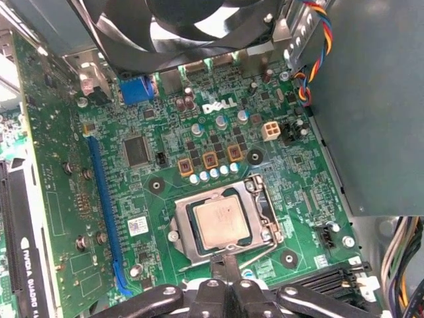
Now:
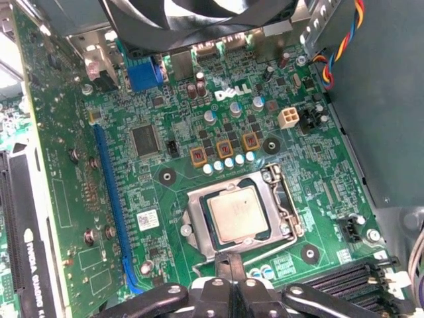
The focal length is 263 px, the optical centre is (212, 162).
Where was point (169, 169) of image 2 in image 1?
[159, 178]
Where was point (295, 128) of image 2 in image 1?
[277, 140]
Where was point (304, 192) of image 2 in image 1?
[284, 201]
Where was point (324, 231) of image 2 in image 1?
[302, 238]
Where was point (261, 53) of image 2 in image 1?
[246, 68]
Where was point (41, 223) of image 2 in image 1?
[36, 232]
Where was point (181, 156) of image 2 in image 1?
[169, 166]
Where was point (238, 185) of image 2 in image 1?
[222, 194]
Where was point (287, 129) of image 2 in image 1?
[270, 141]
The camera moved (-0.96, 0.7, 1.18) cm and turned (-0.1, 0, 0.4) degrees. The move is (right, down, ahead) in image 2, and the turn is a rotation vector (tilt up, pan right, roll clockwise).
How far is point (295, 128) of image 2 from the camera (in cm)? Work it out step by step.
Match in image 1: (277, 140)
Lens distortion: small
Corrected for the turn = (277, 140) rotated by (0.1, 0, -0.4) degrees = (277, 139)
Parallax in x = 277 - 295 = -18 px
Pixels from centre = 277 - 212 = 65 px
Depth = (focal length * move right - pixels from centre * move ahead) / parallax = (263 * (-0.96) - 65 * 1.18) / (-18) = (-252.48 - 76.7) / (-18) = -329.18 / (-18) = 18.3 cm
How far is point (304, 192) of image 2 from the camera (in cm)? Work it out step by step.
Match in image 1: (284, 201)
Lens distortion: small
Corrected for the turn = (284, 201) rotated by (0.1, 0, -0.4) degrees = (284, 200)
Parallax in x = 284 - 304 = -20 px
Pixels from centre = 284 - 212 = 72 px
Depth = (focal length * move right - pixels from centre * move ahead) / parallax = (263 * (-0.96) - 72 * 1.18) / (-20) = (-252.48 - 84.96) / (-20) = -337.44 / (-20) = 16.9 cm
